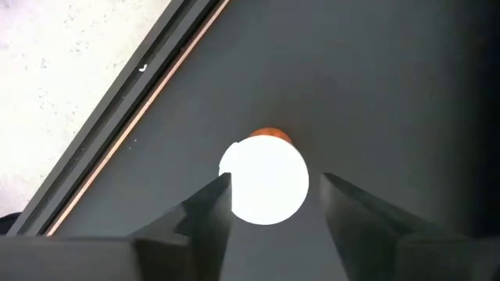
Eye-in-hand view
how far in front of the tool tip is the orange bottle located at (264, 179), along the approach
It's 0.5 centimetres.

